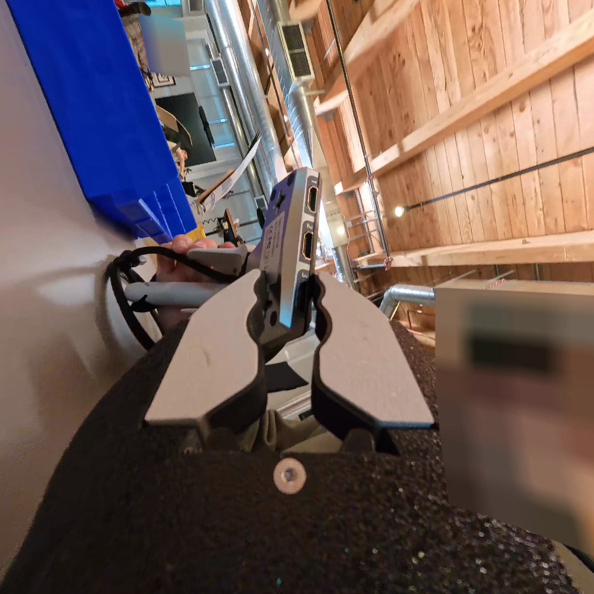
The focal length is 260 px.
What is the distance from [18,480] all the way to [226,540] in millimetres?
124

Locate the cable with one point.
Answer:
[117, 286]

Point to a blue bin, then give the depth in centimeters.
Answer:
(96, 117), 28.3 centimeters

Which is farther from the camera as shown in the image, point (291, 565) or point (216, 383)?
point (216, 383)

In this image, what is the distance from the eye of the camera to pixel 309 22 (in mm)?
3896

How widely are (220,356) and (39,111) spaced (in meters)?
0.347

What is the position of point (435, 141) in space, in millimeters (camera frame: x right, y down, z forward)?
(1394, -1565, 2684)

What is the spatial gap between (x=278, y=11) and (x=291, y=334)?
4.886 metres

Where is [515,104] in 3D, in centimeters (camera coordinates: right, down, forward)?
(174.7, -153.7, 214.2)

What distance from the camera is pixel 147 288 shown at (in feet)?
0.791

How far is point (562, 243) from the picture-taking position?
190.1cm

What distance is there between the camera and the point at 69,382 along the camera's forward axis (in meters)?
0.154

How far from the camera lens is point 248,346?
0.082m

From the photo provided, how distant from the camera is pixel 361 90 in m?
3.601

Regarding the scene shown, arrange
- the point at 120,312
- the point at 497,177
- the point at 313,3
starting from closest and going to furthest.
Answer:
the point at 120,312, the point at 497,177, the point at 313,3

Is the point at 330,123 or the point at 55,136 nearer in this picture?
the point at 55,136

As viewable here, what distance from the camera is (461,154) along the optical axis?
2.678 meters

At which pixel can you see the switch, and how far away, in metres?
(291, 253), 0.130 metres

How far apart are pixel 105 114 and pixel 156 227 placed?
0.474ft

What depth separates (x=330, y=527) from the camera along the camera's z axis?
4.3cm
